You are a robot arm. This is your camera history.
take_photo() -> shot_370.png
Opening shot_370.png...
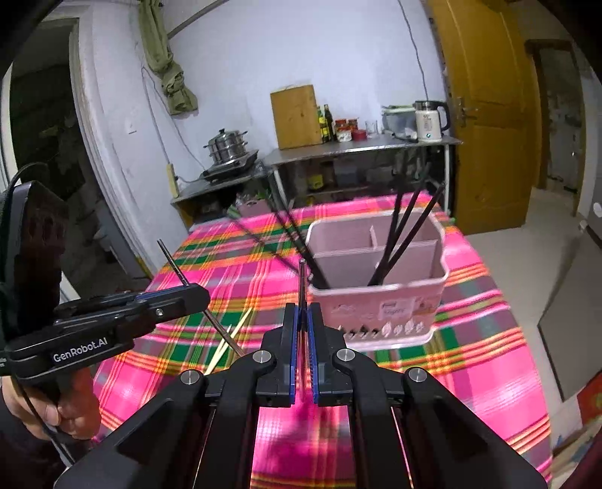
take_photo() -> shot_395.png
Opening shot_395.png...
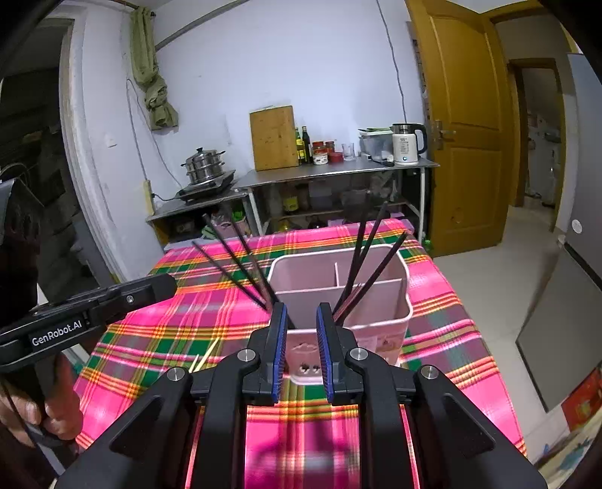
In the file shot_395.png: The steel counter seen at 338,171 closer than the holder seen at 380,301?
no
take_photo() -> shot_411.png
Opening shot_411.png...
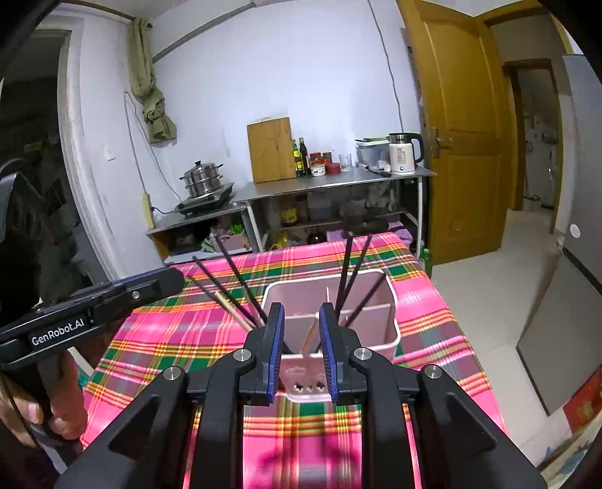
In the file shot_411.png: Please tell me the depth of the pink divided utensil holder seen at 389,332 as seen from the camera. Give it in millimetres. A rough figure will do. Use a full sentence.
The estimated depth of the pink divided utensil holder seen at 389,332 from the camera is 247 millimetres.
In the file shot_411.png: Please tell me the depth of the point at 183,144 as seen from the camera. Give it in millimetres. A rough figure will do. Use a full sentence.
By my estimate, the point at 183,144 is 1500 millimetres from the camera.
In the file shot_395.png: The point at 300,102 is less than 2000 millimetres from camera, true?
yes
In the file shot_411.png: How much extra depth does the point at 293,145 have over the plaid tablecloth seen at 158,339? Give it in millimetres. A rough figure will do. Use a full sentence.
Compared with the plaid tablecloth seen at 158,339, the point at 293,145 is farther from the lens by 1048 millimetres.
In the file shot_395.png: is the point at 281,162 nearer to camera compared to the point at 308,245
no
